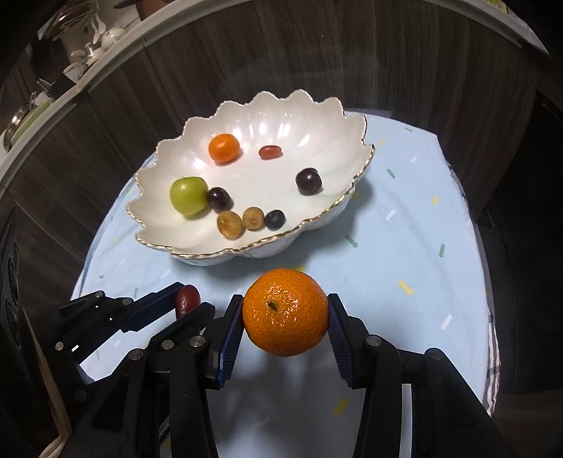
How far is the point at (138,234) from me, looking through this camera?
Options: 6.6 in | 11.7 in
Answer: 6.6 in
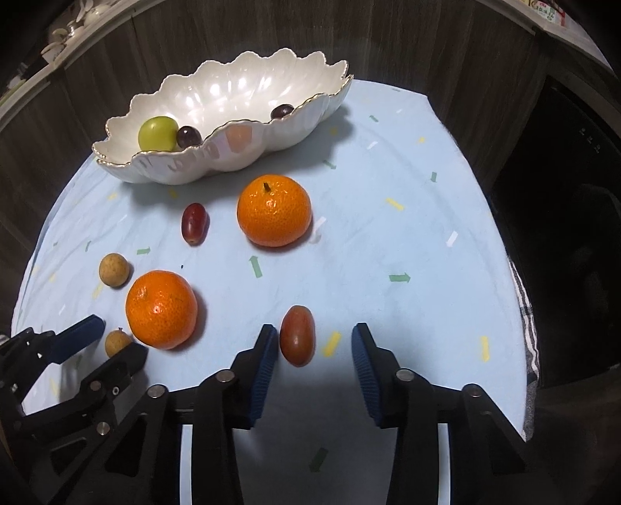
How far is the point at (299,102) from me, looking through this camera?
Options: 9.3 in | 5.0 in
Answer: 9.3 in
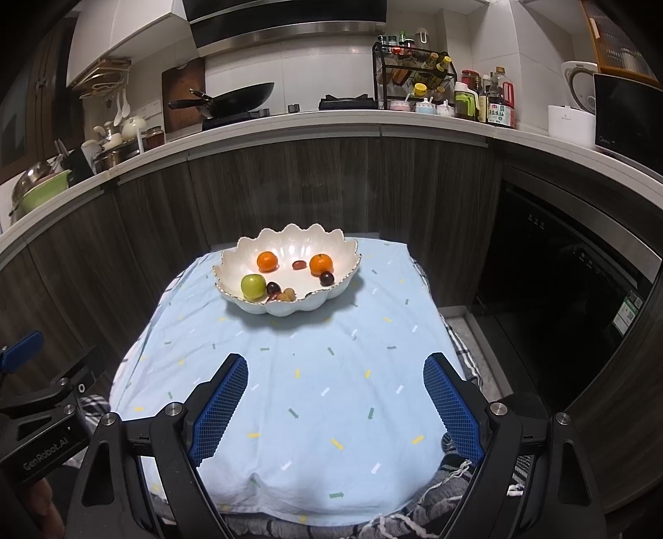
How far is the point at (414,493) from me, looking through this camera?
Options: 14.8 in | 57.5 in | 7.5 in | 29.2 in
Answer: 7.5 in
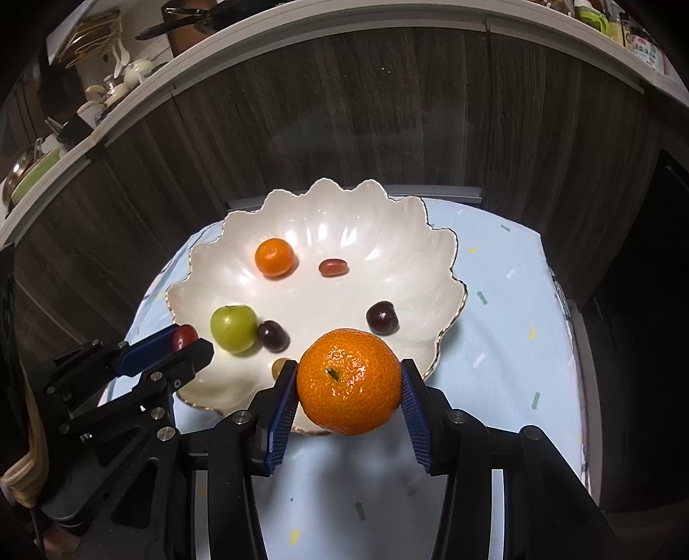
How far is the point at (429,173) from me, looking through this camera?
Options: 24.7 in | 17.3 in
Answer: 17.3 in
